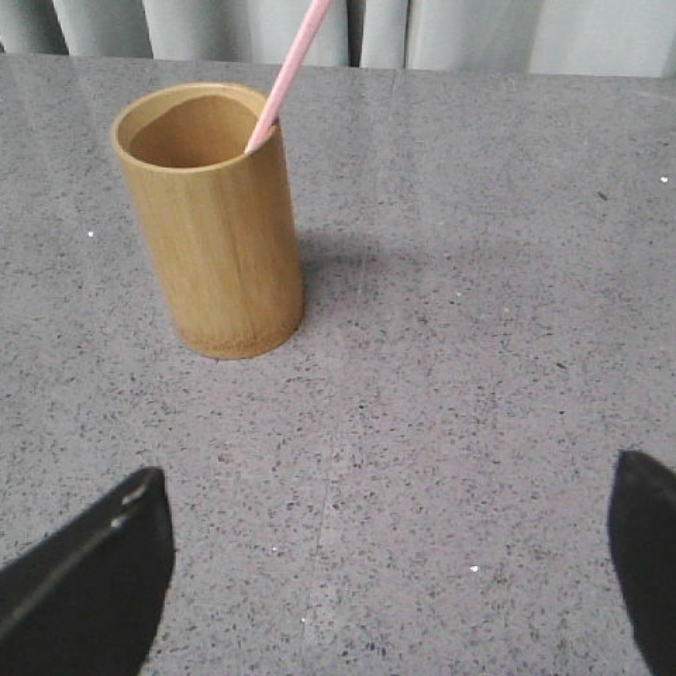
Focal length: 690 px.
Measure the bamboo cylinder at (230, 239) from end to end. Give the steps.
Real span ≈ 14.7 cm
Edge pixels: (179, 85), (267, 351)
Apparent span = √((267 − 179)² + (351 − 85)²) = 280 px
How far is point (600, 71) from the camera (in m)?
0.65
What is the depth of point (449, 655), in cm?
28.4
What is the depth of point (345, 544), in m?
0.32
